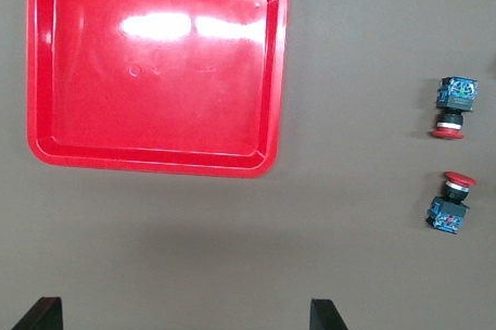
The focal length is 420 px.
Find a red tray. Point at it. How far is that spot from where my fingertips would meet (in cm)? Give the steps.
Where the fingertips would meet: at (187, 308), depth ≈ 16.4 cm
Red tray: at (156, 60), depth ≈ 56.8 cm
Ahead = object depth - fingertip depth = 56.8 - 16.4 = 40.4 cm
Right of the fingertips ≈ -6.7 cm
Down from the fingertips ≈ -18.2 cm
Distance = sqrt(ahead^2 + right^2 + down^2) = sqrt(40.4^2 + (-6.7)^2 + (-18.2)^2) = 44.8 cm
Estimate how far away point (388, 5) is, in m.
0.55
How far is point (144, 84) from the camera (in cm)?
57.3
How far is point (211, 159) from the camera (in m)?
0.57
